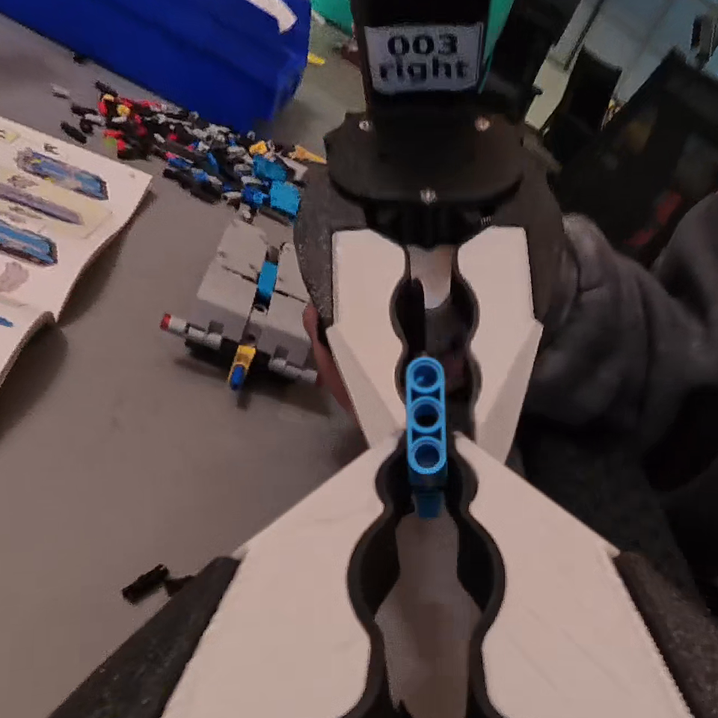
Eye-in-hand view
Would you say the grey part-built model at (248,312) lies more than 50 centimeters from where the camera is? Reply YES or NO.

NO

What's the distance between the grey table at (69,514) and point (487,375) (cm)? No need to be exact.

roughly 15 centimeters

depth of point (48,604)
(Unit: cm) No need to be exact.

roughly 19 centimeters

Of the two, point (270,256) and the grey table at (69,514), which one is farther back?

point (270,256)

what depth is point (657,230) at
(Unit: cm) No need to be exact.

roughly 139 centimeters

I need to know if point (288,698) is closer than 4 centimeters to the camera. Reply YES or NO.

NO

